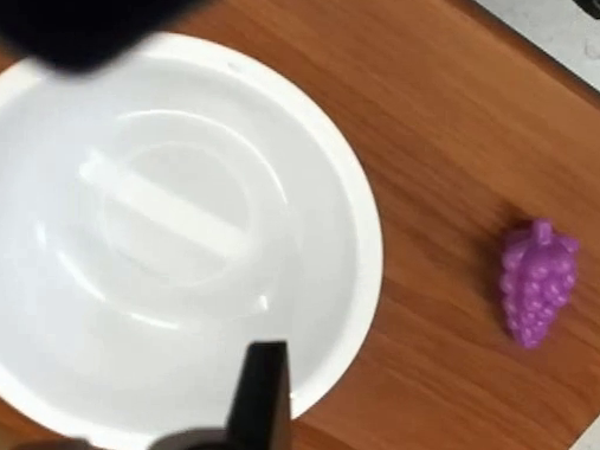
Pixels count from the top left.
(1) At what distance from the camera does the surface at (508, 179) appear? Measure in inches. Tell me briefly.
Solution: Somewhere near 18.2 inches.
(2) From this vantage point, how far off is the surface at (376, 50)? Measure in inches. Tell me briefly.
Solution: Close to 17.4 inches.
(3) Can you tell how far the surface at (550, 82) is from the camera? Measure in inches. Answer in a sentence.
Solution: I'd say 17.4 inches.
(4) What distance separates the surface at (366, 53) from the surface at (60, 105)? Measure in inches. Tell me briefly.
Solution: 5.9 inches
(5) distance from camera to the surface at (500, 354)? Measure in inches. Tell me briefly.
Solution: 19.6 inches.
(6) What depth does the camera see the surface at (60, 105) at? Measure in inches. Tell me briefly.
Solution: Looks like 16.9 inches.
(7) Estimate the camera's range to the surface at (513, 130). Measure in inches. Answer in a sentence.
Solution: It's 17.8 inches away.
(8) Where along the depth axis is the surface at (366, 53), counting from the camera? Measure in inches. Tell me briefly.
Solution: 17.5 inches from the camera.
